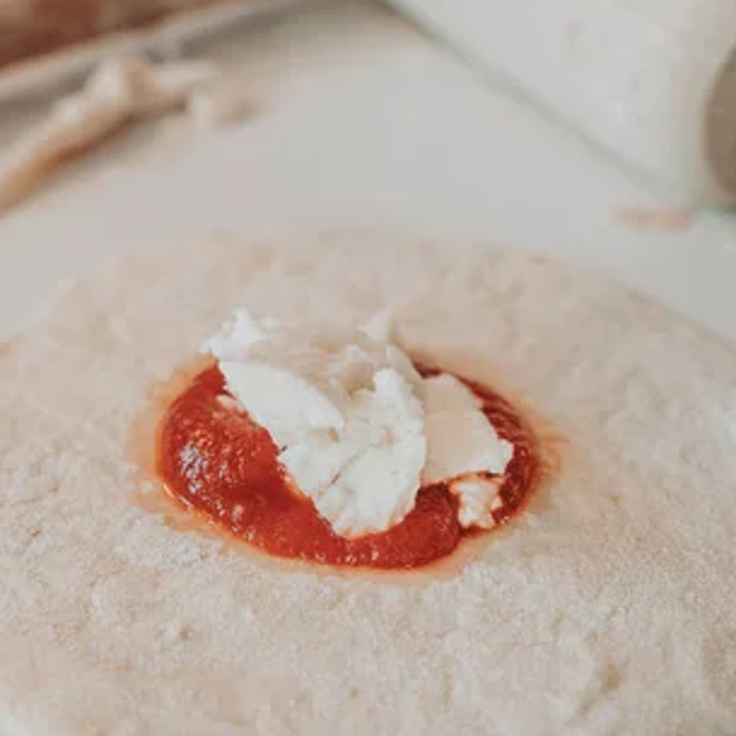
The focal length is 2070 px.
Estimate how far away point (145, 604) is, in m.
0.367
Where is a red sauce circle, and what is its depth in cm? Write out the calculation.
Position in the image: (283, 515)
Endpoints: (158, 462), (515, 510)
Apparent size = √((515 − 158)² + (510 − 462)²) = 360 px
Physical size ≈ 6.6 cm
Depth = focal length × physical size ÷ apparent size = 2070 × 6.6 ÷ 360 = 38.0 cm
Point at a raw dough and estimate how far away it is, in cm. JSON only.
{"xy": [365, 662], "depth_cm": 35.7}
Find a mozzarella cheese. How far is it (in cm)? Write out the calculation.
Position in the image: (360, 421)
Endpoints: (213, 336), (498, 500)
Apparent size = √((498 − 213)² + (500 − 336)²) = 329 px
Physical size ≈ 6.0 cm
Depth = focal length × physical size ÷ apparent size = 2070 × 6.0 ÷ 329 = 37.8 cm
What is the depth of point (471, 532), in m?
0.379
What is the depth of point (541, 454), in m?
0.397
